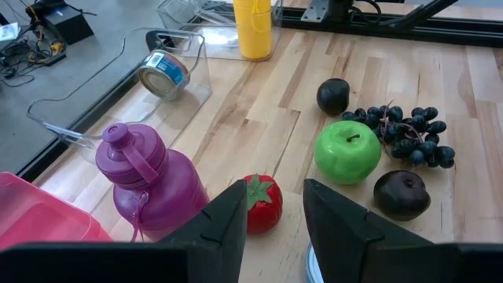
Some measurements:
Operator: With x increasing rightward, is the step dx from the green apple to the image centre positive?
Robot: no
Operator: Suppose the gripper picks items starting from the bottom of the frame and working up. Which of the green apple or the purple bottle at (161, 197) does it pick first?
Robot: the purple bottle
Operator: Suppose wrapping paper unrolled sideways across the frame reached the green apple first and the red fruit at (264, 192) second. Which edge, right or left, did it start at?
Robot: right
Operator: Scanning the image like a line of Arabic text, which would you come to first, the purple bottle at (161, 197) or the red fruit at (264, 192)?
Robot: the red fruit
Operator: For a loop over y counting down from height-1 in top-left-origin pixel coordinates, which is reached first, the green apple or the purple bottle at (161, 197)?
Robot: the purple bottle
Operator: The purple bottle at (161, 197) would vanish from the frame earliest under a pan in which direction, left or right?
Robot: right
